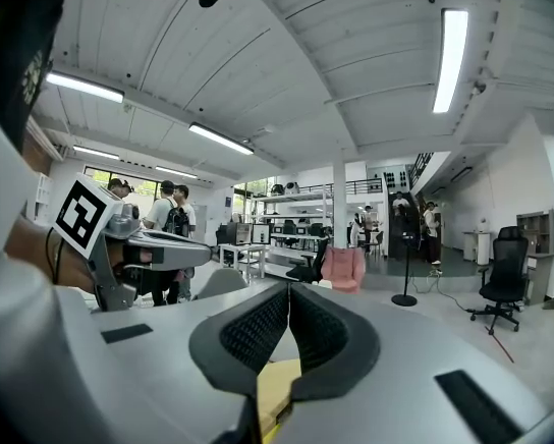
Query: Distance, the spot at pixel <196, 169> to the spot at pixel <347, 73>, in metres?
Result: 4.31 meters.
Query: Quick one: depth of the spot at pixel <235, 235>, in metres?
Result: 3.14 meters.
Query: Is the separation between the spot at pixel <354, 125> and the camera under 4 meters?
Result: Yes.
